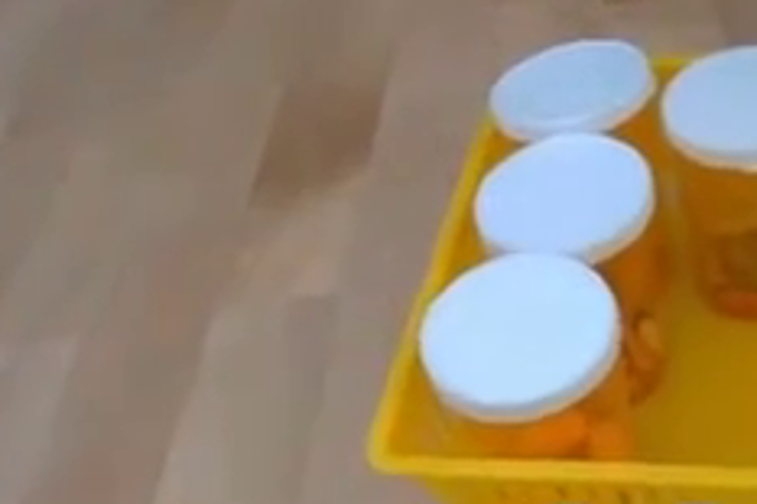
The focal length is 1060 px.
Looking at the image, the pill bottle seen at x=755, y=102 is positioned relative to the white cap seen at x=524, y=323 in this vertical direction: up.
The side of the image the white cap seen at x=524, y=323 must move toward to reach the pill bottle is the right.
